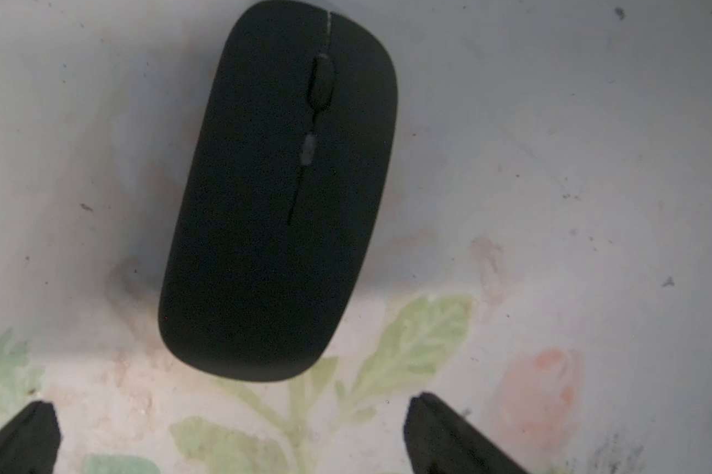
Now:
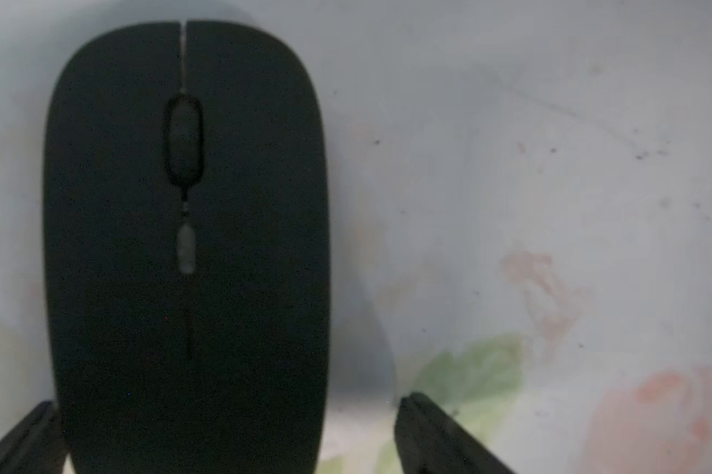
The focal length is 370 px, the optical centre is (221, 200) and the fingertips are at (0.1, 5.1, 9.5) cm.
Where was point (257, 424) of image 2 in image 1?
[309, 292]
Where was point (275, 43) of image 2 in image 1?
[376, 45]
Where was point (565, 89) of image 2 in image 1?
[531, 138]
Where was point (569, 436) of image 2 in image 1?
[488, 381]
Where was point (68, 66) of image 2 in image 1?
[241, 12]
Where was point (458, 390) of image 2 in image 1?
[425, 327]
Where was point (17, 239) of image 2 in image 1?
[152, 124]
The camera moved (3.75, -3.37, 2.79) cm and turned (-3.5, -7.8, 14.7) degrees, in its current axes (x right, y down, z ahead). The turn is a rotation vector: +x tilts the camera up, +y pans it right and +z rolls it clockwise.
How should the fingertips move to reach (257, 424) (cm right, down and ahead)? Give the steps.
Same point in image 1: (309, 292)
Lens distortion: small
With the camera's turn undone = (309, 292) rotated by (3.5, 7.8, -14.7) degrees = (381, 240)
Shift in y = 240 - 424 = -184 px
Pixels from centre = 240 - 200 = 40 px
Depth = (focal length * move down - pixels from centre * move ahead) / shift = (370 * (-3.37) - 40 * 2.79) / (-184) = (-1246.9 - 111.6) / (-184) = -1358.5 / (-184) = 7.4 cm
Right of the camera: about 0.7 cm
Down from the camera: about 4.2 cm
From the fingertips = (right, down, depth) - fingertips = (0.7, 4.2, 7.4) - (0.1, 5.1, 9.5) = (0.6, -0.9, -2.1) cm
Would the fingertips close on that exact spot? maybe
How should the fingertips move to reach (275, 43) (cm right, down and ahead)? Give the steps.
Same point in image 1: (376, 45)
Lens distortion: small
With the camera's turn undone = (376, 45) rotated by (3.5, 7.8, -14.7) degrees = (392, -38)
Shift in x = 392 - 275 = 117 px
Pixels from centre = 392 - 221 = 171 px
Depth = (focal length * move right - pixels from centre * move ahead) / shift = (370 * 3.75 - 171 * 2.79) / 117 = (1387.5 - 477.09) / 117 = 910.41 / 117 = 7.8 cm
Right of the camera: about 1.1 cm
Down from the camera: about -3.1 cm
From the fingertips = (right, down, depth) - fingertips = (1.1, -3.1, 7.8) - (0.1, 5.1, 9.5) = (1.0, -8.2, -1.7) cm
Would the fingertips close on that exact spot? no
